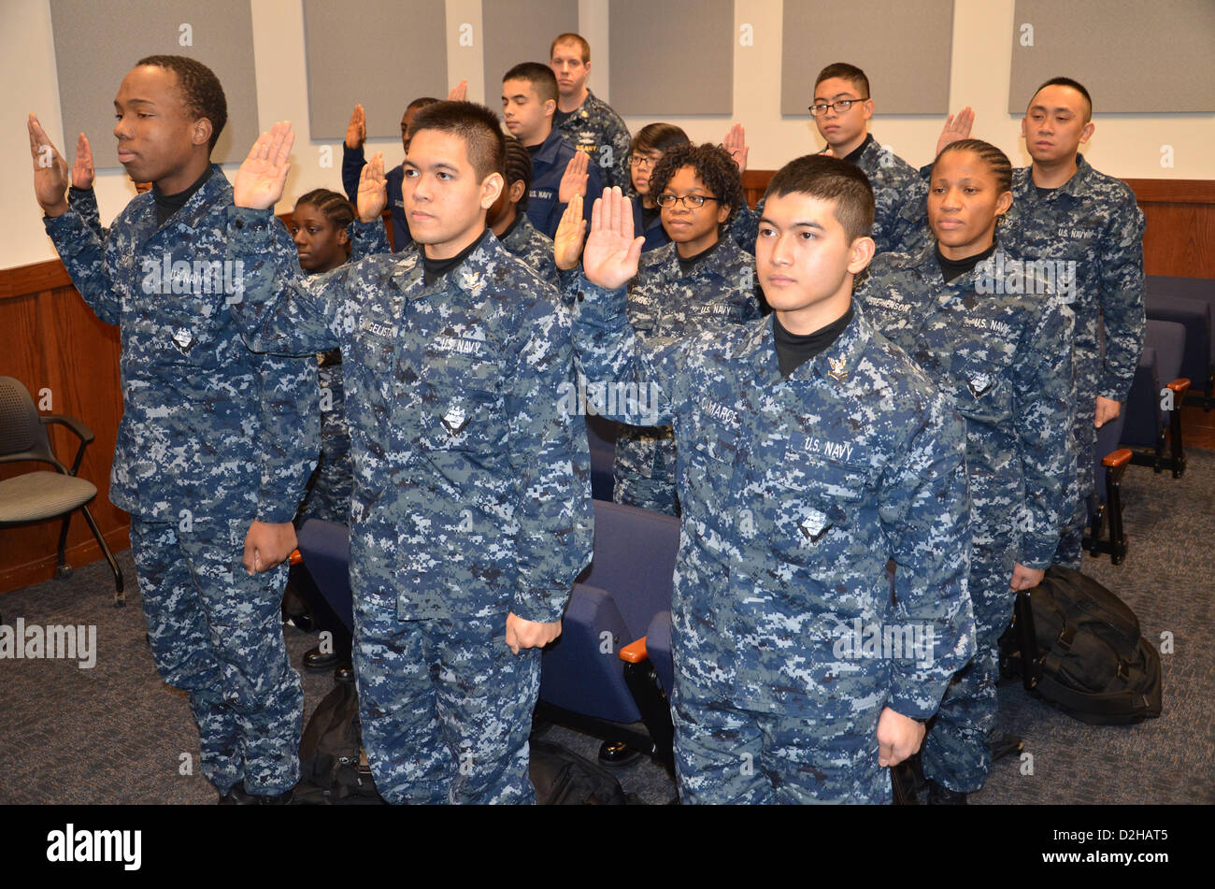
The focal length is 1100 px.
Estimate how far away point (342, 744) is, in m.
3.166
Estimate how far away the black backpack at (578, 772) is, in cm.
302.0
